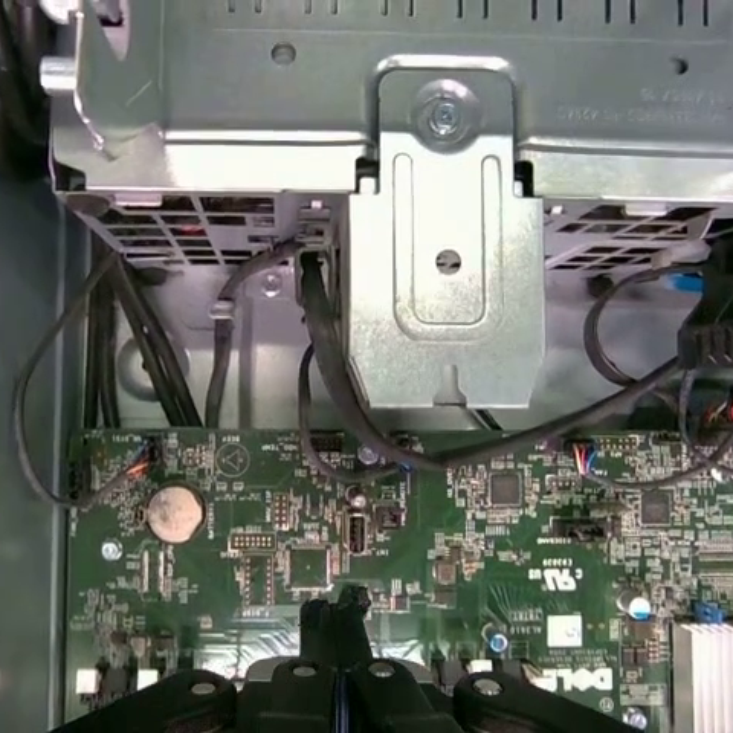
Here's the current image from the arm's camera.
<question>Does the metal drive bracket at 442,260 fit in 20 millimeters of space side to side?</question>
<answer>no</answer>
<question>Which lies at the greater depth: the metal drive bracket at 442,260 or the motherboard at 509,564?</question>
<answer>the motherboard</answer>
